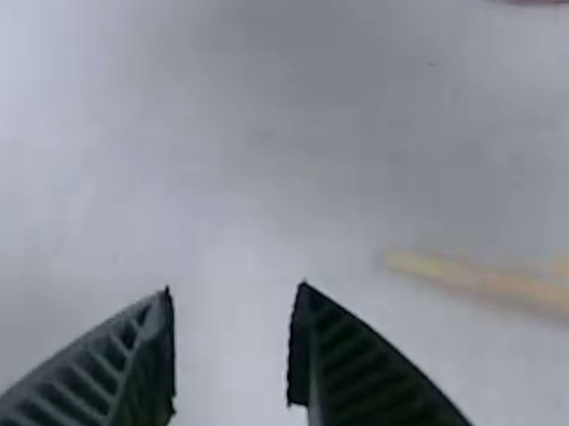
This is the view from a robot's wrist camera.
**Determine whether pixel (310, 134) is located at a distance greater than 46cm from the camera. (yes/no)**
No

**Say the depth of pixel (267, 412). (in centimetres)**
17.9

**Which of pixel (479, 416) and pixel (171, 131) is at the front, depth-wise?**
pixel (479, 416)

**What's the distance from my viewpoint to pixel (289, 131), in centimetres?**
20.0

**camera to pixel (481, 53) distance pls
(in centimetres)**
19.7

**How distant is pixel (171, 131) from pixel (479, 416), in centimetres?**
10.1

